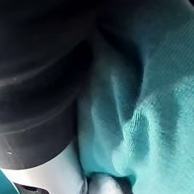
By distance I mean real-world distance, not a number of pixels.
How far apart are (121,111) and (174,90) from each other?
0.014m

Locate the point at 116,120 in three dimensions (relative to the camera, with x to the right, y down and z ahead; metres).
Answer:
(0.005, 0.006, 0.062)

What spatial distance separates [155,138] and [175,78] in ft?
0.047

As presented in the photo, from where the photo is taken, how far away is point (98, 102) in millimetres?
63

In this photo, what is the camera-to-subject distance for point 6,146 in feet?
0.205

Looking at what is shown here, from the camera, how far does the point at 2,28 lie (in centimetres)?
4.3

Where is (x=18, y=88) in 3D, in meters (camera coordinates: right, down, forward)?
(-0.016, -0.002, 0.054)

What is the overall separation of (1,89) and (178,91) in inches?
1.44

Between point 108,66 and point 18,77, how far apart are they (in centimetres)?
2.1

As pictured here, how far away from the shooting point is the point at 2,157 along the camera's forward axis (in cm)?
6.5

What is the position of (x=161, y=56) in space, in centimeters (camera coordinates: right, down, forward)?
(1.5, -0.9, 5.5)

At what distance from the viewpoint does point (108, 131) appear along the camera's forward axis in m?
0.063

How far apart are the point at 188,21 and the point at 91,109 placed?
0.031m

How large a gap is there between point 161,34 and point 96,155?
0.037 m

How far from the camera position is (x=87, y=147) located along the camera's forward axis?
0.233 feet

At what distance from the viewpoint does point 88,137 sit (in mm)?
69

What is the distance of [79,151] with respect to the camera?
74mm

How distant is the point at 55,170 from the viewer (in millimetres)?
71
